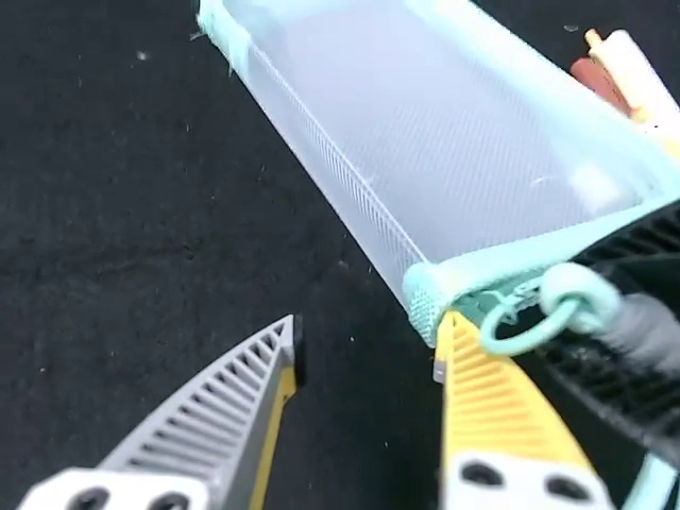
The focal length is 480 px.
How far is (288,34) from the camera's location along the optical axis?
0.256 metres

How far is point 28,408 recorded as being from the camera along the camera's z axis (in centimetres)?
17.1

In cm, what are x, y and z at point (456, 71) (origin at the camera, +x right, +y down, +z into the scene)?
(6.4, -8.9, 24.5)

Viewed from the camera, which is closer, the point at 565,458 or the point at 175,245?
the point at 565,458

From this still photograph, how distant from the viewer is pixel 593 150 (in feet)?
0.671

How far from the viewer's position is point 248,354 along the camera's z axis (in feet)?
0.358

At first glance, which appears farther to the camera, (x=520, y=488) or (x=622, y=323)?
(x=622, y=323)

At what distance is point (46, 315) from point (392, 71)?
0.632ft

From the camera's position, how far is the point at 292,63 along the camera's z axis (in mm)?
247

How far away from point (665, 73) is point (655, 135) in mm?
68

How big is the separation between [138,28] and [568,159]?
0.229 meters

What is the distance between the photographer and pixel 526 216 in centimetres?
19.7

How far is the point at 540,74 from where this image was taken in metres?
0.223

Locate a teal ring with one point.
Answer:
(537, 315)

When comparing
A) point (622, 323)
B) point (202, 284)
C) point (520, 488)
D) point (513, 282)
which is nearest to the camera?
point (520, 488)

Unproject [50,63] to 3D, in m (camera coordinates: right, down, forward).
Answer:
(-0.144, -0.096, 0.250)

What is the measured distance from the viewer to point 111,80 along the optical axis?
0.806ft

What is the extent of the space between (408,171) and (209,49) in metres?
0.129
